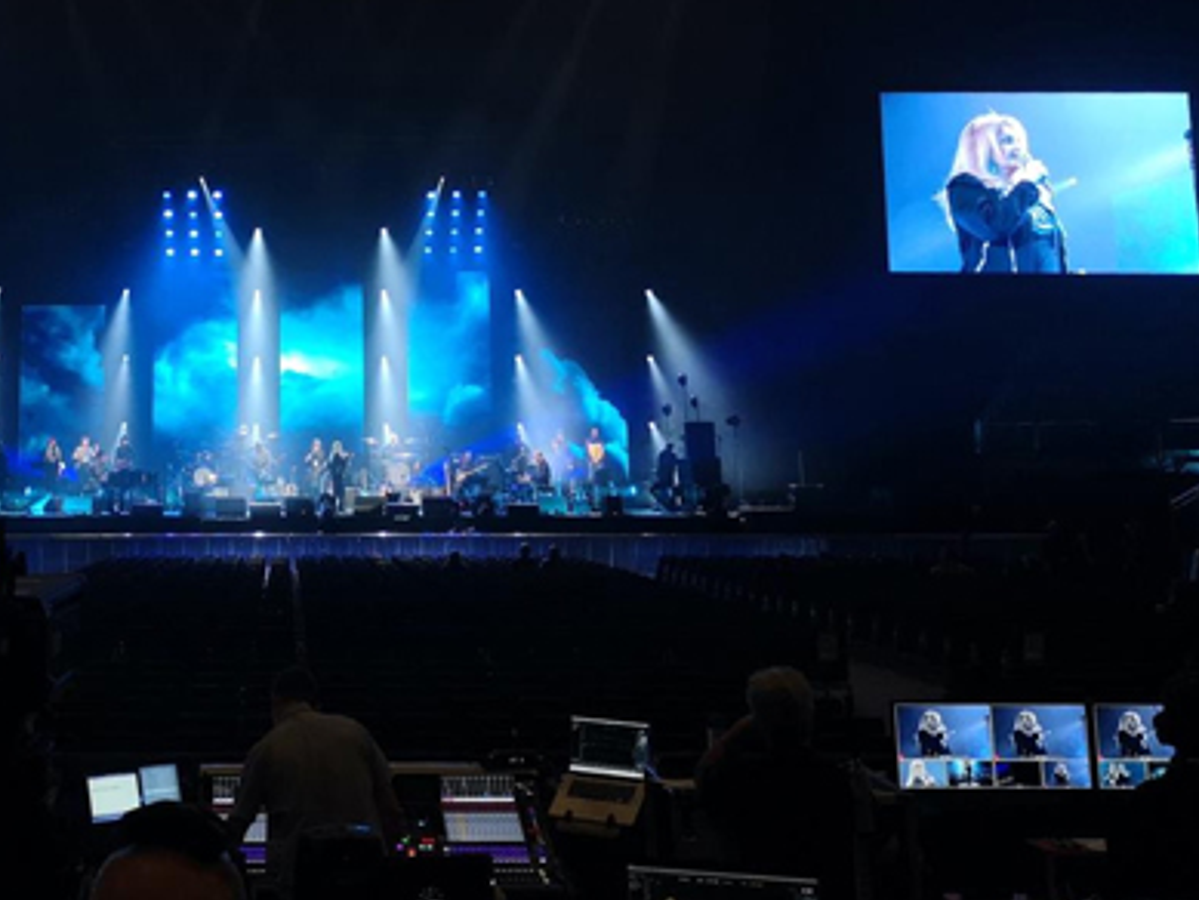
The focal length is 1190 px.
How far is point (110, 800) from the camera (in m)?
4.211
